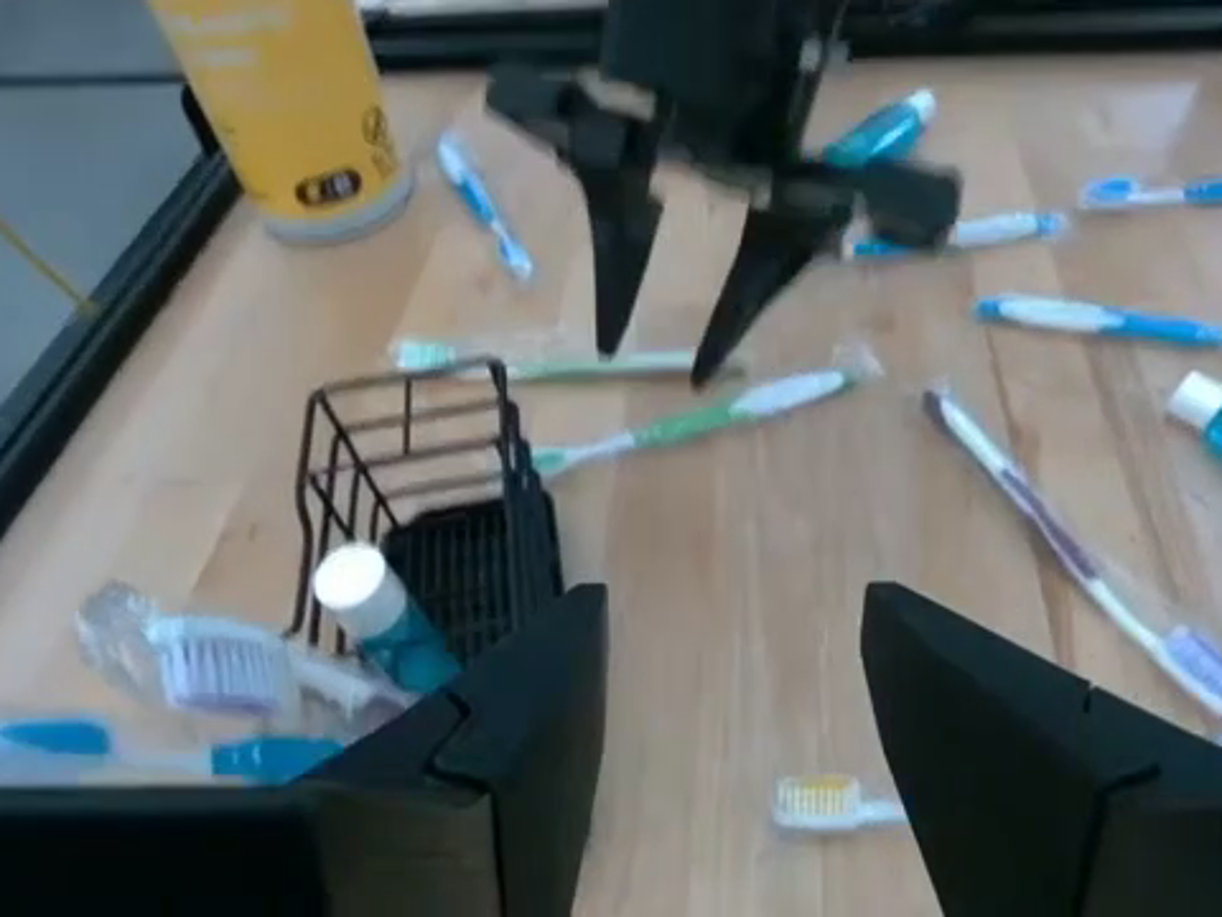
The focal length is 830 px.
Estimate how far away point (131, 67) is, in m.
2.675
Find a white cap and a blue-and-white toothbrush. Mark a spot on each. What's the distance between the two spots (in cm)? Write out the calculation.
White cap: at (357, 587), depth: about 24.9 cm
Blue-and-white toothbrush: at (459, 174), depth: about 55.4 cm
Difference across the image: about 23.7 cm
Depth difference = 55.4 - 24.9 = 30.5 cm
Straight-line distance = sqrt(difference across the image^2 + depth difference^2) = sqrt(23.7^2 + 30.5^2) = 38.6 cm
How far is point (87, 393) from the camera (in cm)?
45.3
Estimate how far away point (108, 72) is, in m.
2.659
